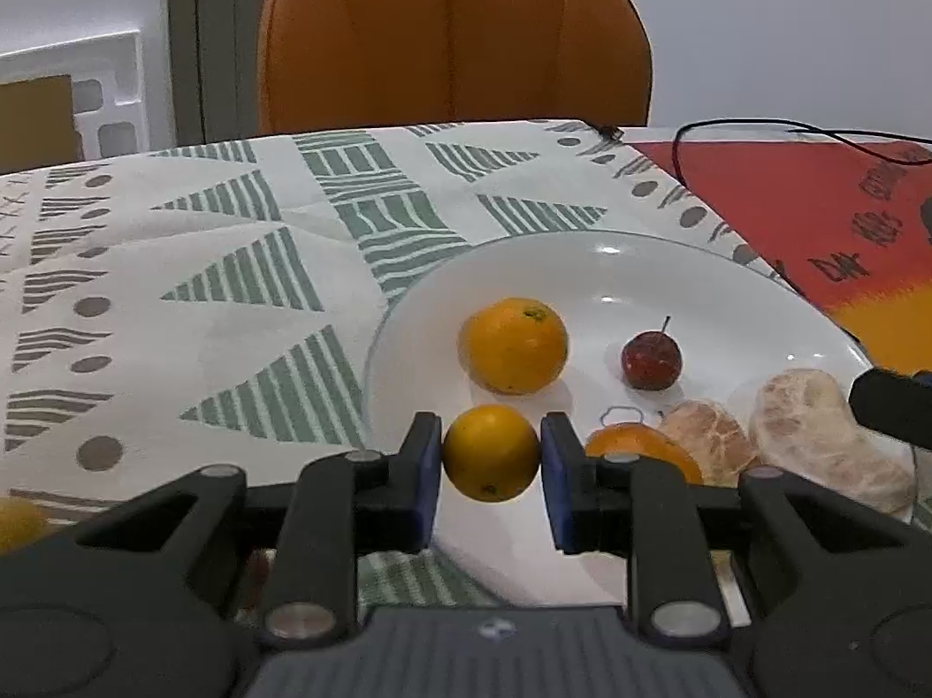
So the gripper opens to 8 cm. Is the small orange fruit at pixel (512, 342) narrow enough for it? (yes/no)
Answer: Yes
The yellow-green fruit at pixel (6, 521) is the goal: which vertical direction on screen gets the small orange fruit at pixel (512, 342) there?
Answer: down
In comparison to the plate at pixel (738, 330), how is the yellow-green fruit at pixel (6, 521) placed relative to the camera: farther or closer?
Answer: closer
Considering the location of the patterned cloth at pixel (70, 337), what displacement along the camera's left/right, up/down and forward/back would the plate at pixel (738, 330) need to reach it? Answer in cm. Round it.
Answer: 30 left, 0 down, 3 back
